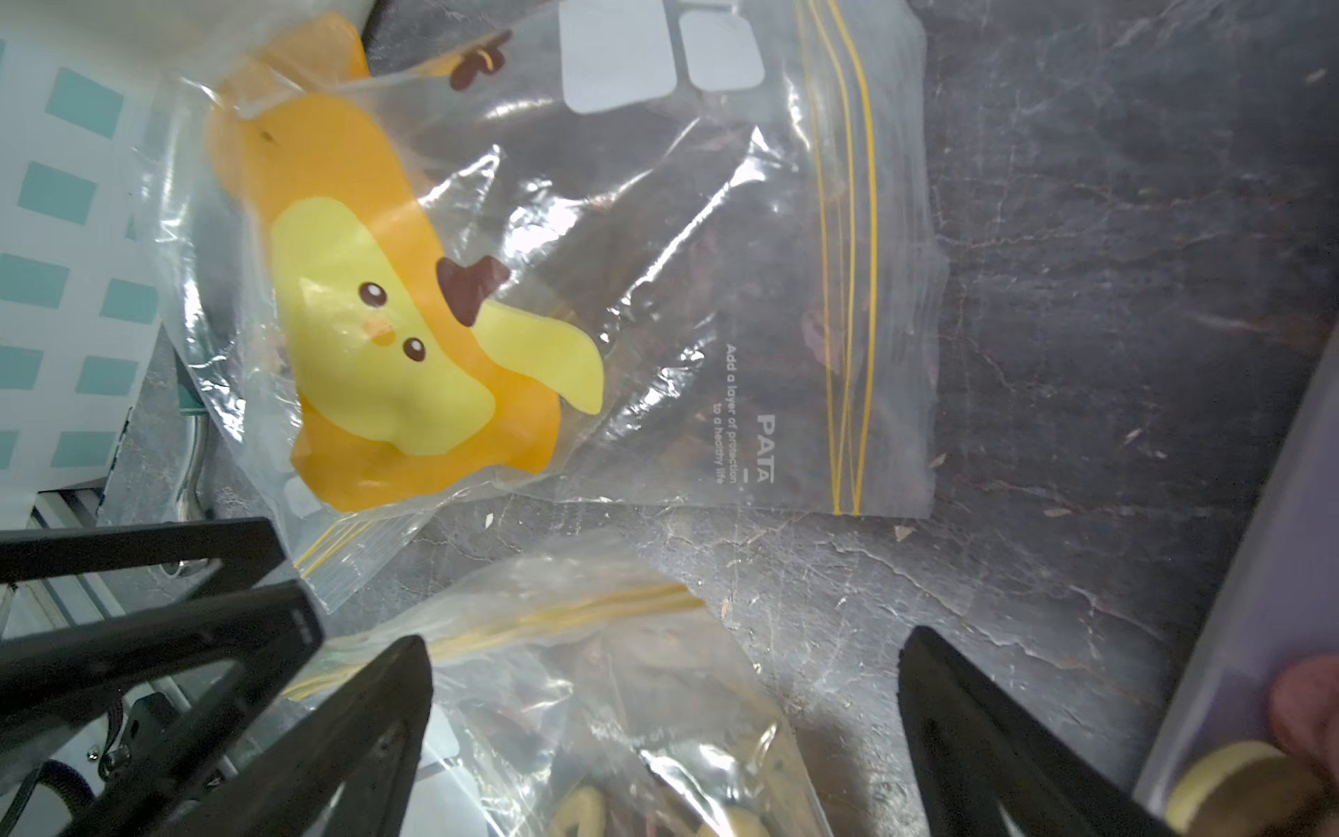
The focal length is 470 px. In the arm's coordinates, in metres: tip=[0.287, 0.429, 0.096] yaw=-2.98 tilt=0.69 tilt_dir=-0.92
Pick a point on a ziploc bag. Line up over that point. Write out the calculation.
Ziploc bag: at (565, 263)
Spot straight below the gripper: (740, 584)
Gap right in the image ≈ -0.038 m
Gap up in the image ≈ 0.094 m
Image right, in the arm's axes = (cos(yaw), sin(yaw)) = (cos(-2.98), sin(-2.98)) = (-0.987, -0.161)
Image up, in the arm's axes = (-sin(yaw), cos(yaw)) = (0.161, -0.987)
Move = gap right × image right + gap up × image up = -0.038 × (-0.987, -0.161) + 0.094 × (0.161, -0.987) = (0.053, -0.087) m
Goal = tip + move = (0.287, 0.429) + (0.053, -0.087) = (0.340, 0.342) m
Distance to move = √(0.053² + (-0.087)²) = 0.102 m
Lined up to begin with (within 0.02 m)? 0.102 ≥ 0.02, so no
